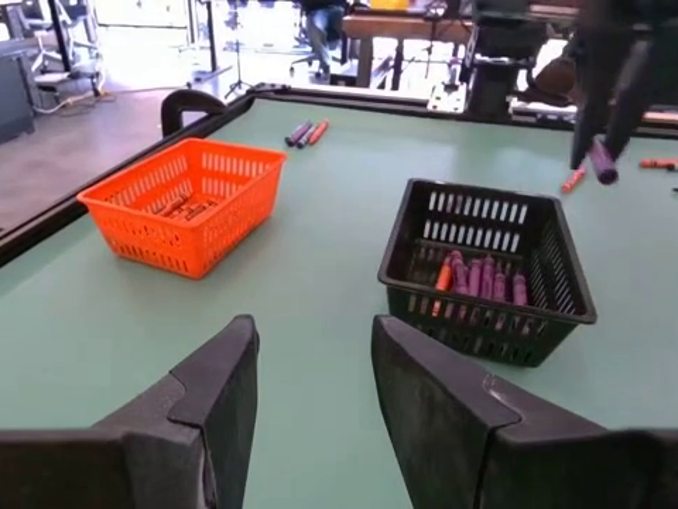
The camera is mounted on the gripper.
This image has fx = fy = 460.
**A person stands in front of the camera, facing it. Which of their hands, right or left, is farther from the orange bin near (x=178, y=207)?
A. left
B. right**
A.

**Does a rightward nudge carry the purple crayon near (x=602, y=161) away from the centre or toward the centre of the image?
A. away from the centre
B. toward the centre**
A.

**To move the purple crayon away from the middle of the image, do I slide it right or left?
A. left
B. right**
B.

